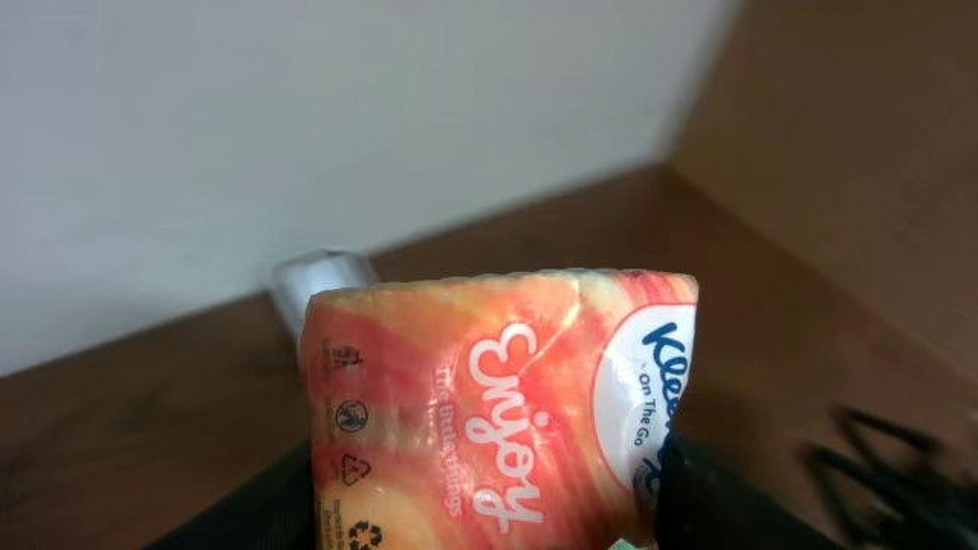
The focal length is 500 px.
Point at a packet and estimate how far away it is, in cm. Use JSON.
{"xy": [497, 382], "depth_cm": 7.9}
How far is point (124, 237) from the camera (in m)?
0.472
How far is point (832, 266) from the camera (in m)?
0.874
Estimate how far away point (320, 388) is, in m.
0.077
